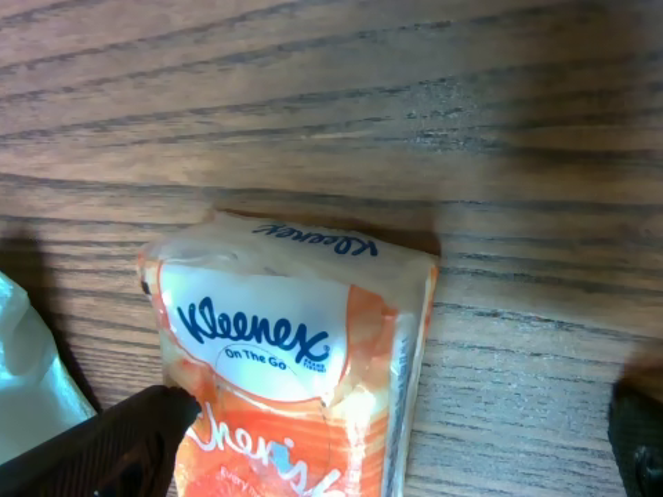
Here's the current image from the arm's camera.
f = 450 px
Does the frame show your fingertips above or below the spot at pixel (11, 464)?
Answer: Above
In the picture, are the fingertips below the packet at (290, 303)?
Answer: Yes
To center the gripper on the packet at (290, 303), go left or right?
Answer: Left
